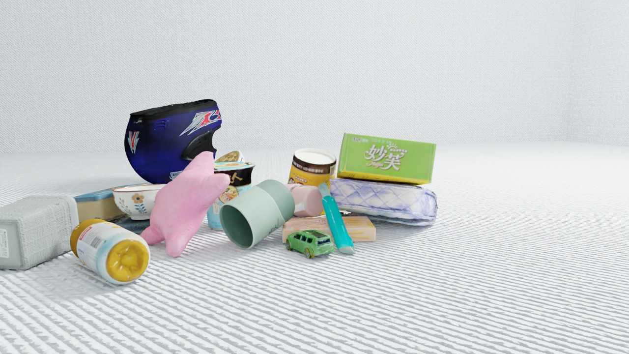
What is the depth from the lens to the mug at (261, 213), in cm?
75.5
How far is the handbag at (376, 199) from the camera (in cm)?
86.8
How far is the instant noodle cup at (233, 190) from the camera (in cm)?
86.7
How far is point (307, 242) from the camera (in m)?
0.682
